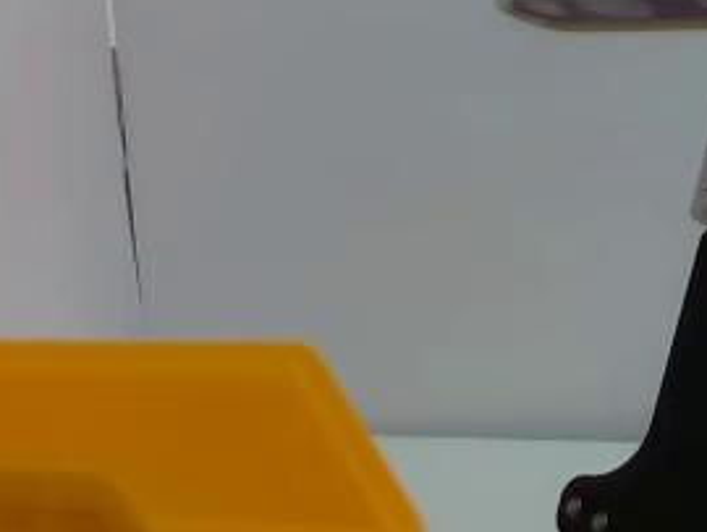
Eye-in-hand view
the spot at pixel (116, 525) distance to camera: 0.380 m
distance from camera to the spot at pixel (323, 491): 0.503 m
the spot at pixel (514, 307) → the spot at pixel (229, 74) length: 0.192 m
